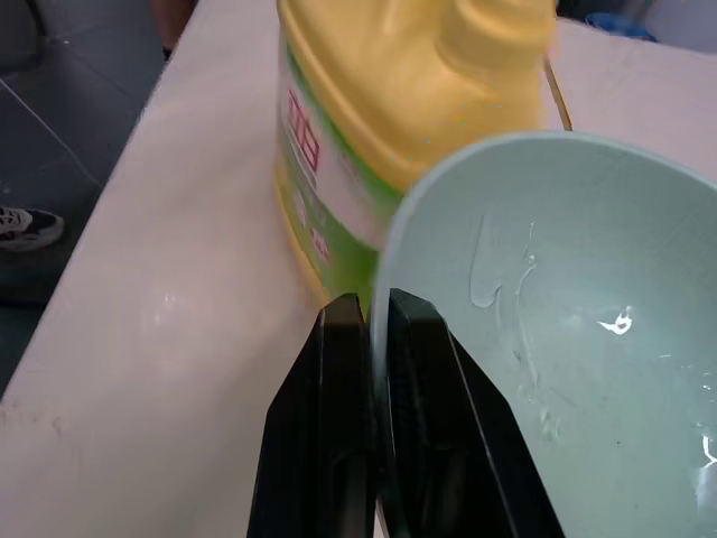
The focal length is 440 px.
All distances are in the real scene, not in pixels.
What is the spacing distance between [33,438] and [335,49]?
0.646 feet

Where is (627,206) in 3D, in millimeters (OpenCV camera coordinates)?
(87, -20, 139)

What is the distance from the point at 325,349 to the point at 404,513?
2.7cm

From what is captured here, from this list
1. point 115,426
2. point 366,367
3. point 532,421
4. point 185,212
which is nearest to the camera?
point 366,367

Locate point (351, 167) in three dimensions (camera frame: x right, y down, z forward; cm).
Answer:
(0.0, -3.2, 14.2)

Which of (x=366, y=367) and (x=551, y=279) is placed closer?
(x=366, y=367)

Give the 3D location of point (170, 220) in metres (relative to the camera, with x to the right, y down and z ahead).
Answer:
(-0.105, -0.028, 0.254)

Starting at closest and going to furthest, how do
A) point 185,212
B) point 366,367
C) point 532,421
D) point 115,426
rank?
point 366,367 → point 532,421 → point 115,426 → point 185,212

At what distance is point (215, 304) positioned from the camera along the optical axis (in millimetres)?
230

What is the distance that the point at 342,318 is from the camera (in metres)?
0.076

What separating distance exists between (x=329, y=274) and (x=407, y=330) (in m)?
0.122

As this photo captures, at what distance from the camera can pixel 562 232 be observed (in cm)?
14.2

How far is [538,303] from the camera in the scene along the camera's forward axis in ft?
0.479

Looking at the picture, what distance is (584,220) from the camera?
5.55 inches

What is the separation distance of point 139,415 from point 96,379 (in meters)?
0.028

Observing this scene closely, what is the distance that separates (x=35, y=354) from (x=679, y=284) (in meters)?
0.263

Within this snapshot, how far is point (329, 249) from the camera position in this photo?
18.2cm

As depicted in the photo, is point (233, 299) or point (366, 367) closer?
point (366, 367)

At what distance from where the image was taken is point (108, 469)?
0.184 m

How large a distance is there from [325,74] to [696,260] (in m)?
0.129

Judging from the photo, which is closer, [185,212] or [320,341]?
[320,341]

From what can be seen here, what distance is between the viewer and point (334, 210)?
163 millimetres

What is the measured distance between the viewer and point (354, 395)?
0.209 ft
